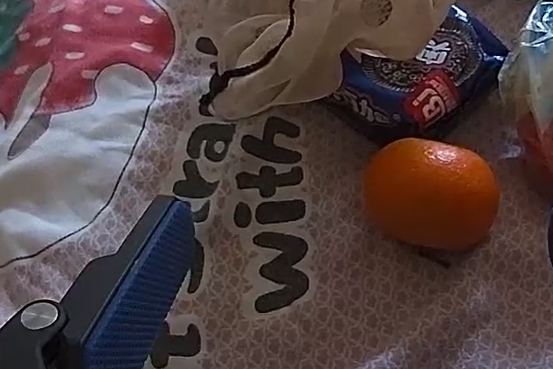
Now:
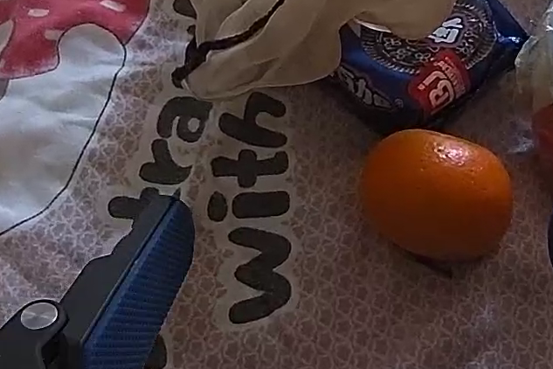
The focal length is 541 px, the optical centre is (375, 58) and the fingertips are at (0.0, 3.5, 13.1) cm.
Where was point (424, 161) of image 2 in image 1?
[416, 163]
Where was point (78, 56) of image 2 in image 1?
[113, 92]
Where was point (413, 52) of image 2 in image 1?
[408, 73]
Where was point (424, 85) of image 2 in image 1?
[417, 101]
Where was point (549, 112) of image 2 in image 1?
[528, 118]
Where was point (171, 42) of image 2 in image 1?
[196, 77]
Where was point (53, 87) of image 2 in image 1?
[92, 119]
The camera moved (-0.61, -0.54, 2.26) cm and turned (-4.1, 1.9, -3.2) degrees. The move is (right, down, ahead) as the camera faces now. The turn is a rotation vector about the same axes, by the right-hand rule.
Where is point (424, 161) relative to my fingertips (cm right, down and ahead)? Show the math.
In image 1: (416, 163)
Lens distortion: small
With the camera's turn undone = (416, 163) rotated by (4.1, -1.9, 3.2) degrees = (393, 125)
Shift in y = 125 − 161 = -36 px
Pixels from centre = 125 − 58 = 67 px
Depth = (focal length × move down − pixels from centre × move ahead) ÷ shift = (541 × (-0.54) − 67 × 2.26) ÷ (-36) = (-292.14 − 151.42) ÷ (-36) = -443.56 ÷ (-36) = 12.3 cm
Right of the camera = (x − centre x) × depth ÷ focal length = (424 − 375) × 12.3 ÷ 541 = 1.1 cm
Down from the camera = (y − centre y) × depth ÷ focal length = (161 − 58) × 12.3 ÷ 541 = 2.3 cm
Offset = (right, down, depth) − fingertips = (1.1, 2.3, 12.3) − (0.0, 3.5, 13.1) = (1.1, -1.2, -0.8) cm
Between the fingers? maybe
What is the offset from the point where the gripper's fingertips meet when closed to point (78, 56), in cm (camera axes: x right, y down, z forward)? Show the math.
In image 1: (113, 92)
Lens distortion: too large to triangulate
Depth by eye ≈ 15.8 cm
Right of the camera ≈ -9.8 cm
Down from the camera ≈ -0.1 cm
Offset = (right, down, depth) − fingertips = (-9.8, -0.1, 15.8) − (0.0, 3.5, 13.1) = (-9.8, -3.6, 2.7) cm
Between the fingers? no
